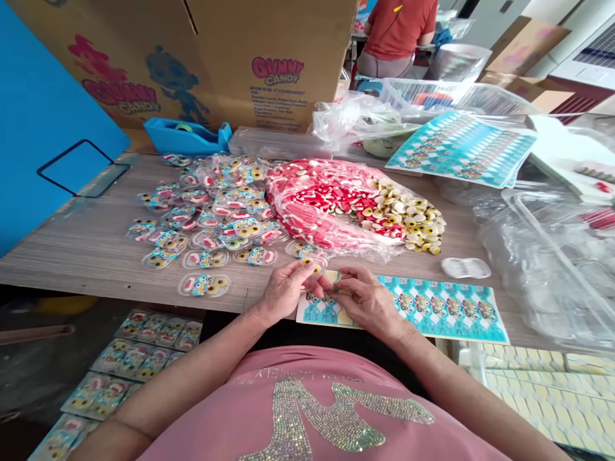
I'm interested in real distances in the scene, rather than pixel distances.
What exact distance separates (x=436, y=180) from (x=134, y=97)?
837 mm

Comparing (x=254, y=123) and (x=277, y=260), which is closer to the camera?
(x=277, y=260)

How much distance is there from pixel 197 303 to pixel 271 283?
0.464ft

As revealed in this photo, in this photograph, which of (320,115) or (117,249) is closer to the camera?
(117,249)

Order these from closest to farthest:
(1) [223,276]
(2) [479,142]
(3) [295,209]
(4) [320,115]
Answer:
(1) [223,276] → (3) [295,209] → (4) [320,115] → (2) [479,142]

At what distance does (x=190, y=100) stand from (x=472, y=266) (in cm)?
80.5

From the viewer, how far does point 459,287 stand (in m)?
0.379

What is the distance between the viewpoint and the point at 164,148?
20.50 inches

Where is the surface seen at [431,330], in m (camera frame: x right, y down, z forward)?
(0.199, 0.215, 0.331)

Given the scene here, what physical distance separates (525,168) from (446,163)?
0.870ft

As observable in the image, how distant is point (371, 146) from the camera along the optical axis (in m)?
0.581

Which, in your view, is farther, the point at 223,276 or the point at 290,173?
the point at 290,173

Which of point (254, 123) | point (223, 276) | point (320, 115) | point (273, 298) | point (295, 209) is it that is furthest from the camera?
point (254, 123)

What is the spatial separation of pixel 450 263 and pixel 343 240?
0.697ft

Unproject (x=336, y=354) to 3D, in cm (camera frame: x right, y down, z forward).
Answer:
(3.7, 21.7, 26.4)

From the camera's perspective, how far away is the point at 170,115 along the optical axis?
1.787 feet

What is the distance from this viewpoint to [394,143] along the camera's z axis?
0.551m

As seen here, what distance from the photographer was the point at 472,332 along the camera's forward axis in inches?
13.25

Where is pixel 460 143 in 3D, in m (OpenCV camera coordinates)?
(0.337, -0.256, 0.466)

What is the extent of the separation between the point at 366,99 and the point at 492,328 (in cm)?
74.0

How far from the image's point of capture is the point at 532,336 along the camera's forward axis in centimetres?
33.7

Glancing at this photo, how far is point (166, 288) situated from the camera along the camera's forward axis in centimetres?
32.5

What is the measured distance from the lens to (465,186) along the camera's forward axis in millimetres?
509
